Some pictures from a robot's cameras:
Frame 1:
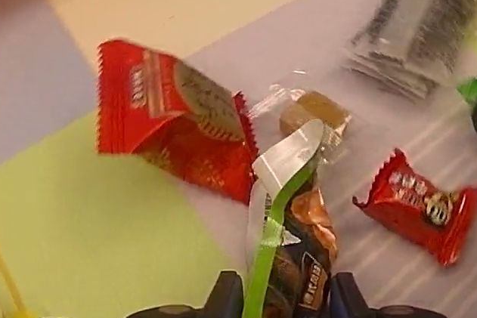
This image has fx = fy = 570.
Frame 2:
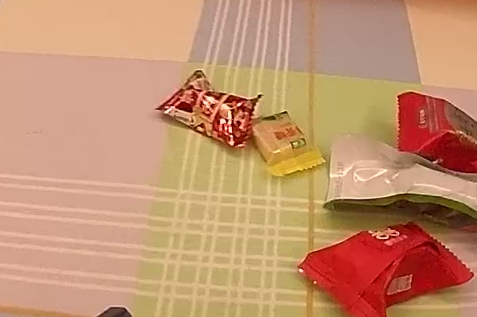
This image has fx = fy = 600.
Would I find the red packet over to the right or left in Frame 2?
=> right
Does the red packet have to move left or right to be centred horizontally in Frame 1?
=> right
